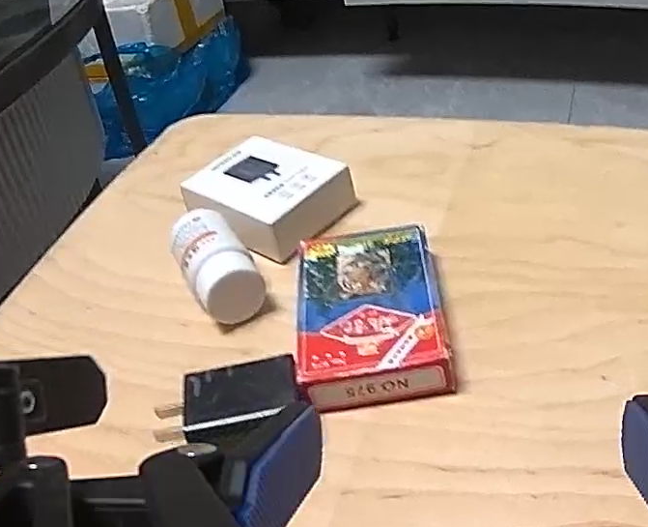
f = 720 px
Question: With the spot at pixel (471, 346) as zero, what's the depth of the spot at pixel (138, 201)? Reply in plain English.
Answer: The spot at pixel (138, 201) sits deeper in the scene than the spot at pixel (471, 346), by 5.6 inches.

Question: Is the spot at pixel (575, 34) or the spot at pixel (181, 485) the nearer one? Reply in plain English.
Answer: Checking the spot at pixel (575, 34) against the spot at pixel (181, 485), the one with less depth is the spot at pixel (181, 485).

Question: Which is more close to camera, the spot at pixel (110, 224) or the spot at pixel (135, 413)? Reply in plain English.
Answer: Of the two, the spot at pixel (110, 224) and the spot at pixel (135, 413), the one nearest the camera is the spot at pixel (135, 413).

Question: Estimate how far from the lens the spot at pixel (490, 208) is. Reply in plain English.
Answer: The z-distance from the camera to the spot at pixel (490, 208) is 13.9 inches.

Question: Work out how far the spot at pixel (135, 413) is from the spot at pixel (138, 201). Reply in plain English.
Answer: The 3D distance between the spot at pixel (135, 413) and the spot at pixel (138, 201) comes to 6.7 inches.

Question: How far is it from the spot at pixel (575, 34) over to the spot at pixel (181, 485)? Reply in plain English.
Answer: distance from the spot at pixel (575, 34) to the spot at pixel (181, 485) is roughly 58.7 inches

